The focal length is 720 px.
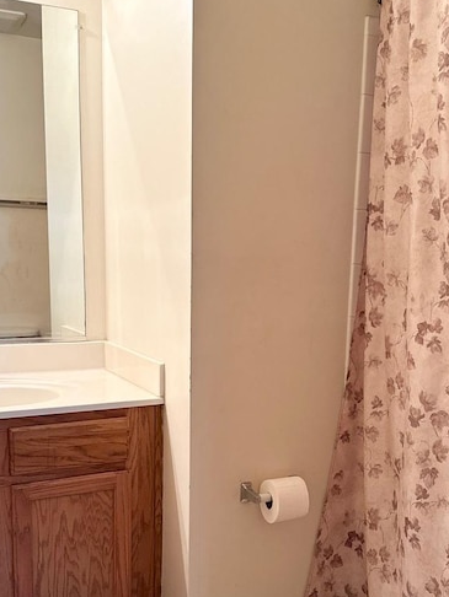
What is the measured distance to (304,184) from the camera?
202 cm

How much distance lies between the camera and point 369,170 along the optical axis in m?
2.08

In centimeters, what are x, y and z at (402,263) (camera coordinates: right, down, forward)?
(47, -9, 192)

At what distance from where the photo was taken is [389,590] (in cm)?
194

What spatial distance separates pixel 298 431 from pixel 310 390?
0.42 ft

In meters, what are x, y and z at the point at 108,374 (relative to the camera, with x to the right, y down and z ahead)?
(-0.39, 0.26, 2.45)

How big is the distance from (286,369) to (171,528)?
0.58 metres

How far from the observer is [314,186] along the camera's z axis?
2.03 metres

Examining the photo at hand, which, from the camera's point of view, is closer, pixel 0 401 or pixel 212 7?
pixel 212 7

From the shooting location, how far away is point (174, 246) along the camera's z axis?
1.98 meters

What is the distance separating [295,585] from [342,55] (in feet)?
5.04

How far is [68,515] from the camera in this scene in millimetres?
2025

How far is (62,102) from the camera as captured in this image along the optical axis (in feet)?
8.10

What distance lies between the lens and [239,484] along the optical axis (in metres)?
2.00

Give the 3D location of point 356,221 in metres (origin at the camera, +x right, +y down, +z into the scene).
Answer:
(0.38, -0.22, 2.09)

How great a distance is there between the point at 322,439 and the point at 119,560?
70 cm

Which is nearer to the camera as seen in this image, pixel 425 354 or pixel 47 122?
pixel 425 354

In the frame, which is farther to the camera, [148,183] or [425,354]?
[148,183]

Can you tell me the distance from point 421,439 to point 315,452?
404mm

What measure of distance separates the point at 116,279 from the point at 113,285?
37mm

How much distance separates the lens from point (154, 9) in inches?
81.6
